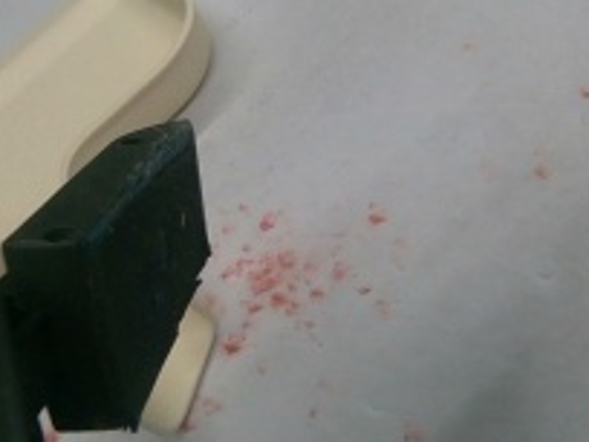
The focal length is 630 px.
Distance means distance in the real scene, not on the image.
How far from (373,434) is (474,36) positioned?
4.88 inches

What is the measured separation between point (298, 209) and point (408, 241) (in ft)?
0.115

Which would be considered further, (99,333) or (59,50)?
(59,50)

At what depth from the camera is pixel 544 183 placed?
158 mm

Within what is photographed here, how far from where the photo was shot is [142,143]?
4.15 inches

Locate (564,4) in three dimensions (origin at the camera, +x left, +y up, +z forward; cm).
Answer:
(-8.5, 6.8, 18.5)

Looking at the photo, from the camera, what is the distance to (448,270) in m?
0.156

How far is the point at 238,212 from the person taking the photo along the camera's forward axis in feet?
0.624

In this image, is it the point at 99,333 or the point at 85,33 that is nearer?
the point at 99,333

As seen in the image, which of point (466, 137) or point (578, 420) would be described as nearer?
point (578, 420)

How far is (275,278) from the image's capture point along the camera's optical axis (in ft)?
0.571

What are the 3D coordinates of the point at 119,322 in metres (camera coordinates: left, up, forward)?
(0.022, -0.013, 0.084)

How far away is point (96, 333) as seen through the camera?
8.0 centimetres

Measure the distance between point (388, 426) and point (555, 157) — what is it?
0.270 feet

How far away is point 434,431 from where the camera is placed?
0.455 ft

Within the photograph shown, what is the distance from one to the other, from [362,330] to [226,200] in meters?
0.062

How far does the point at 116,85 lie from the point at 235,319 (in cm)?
11.4

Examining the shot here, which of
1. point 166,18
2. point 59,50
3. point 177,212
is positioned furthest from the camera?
point 59,50

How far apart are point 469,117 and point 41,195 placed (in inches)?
5.67

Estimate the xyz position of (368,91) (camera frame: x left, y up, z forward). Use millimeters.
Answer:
(-24, 41, 196)

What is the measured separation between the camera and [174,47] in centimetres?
20.9

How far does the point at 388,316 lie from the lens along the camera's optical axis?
15.6cm

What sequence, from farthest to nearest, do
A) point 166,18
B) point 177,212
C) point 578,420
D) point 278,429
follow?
point 166,18, point 278,429, point 578,420, point 177,212
